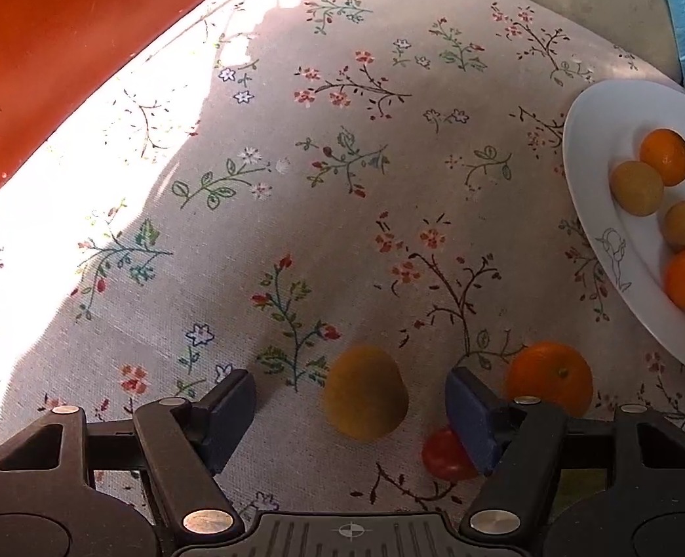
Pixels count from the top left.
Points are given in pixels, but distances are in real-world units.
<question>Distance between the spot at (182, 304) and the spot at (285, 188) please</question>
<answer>0.068 metres</answer>
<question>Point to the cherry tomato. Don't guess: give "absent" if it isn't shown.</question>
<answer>(444, 454)</answer>
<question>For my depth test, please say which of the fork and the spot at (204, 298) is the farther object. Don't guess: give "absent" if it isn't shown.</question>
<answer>absent</answer>
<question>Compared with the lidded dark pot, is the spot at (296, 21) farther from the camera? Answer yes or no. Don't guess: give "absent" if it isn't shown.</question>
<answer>absent</answer>
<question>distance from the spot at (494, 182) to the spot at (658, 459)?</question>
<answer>0.165 metres</answer>
